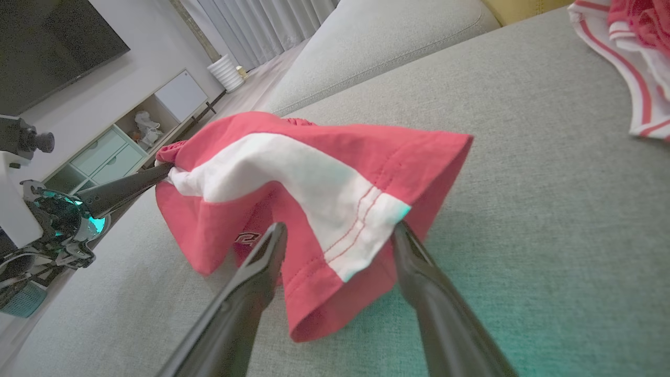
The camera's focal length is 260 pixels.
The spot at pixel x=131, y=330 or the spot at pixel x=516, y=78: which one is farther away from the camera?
The spot at pixel x=131, y=330
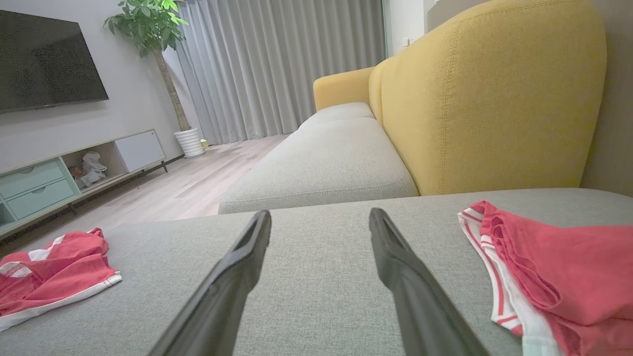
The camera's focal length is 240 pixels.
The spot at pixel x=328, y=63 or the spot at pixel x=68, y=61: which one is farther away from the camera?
The spot at pixel x=328, y=63
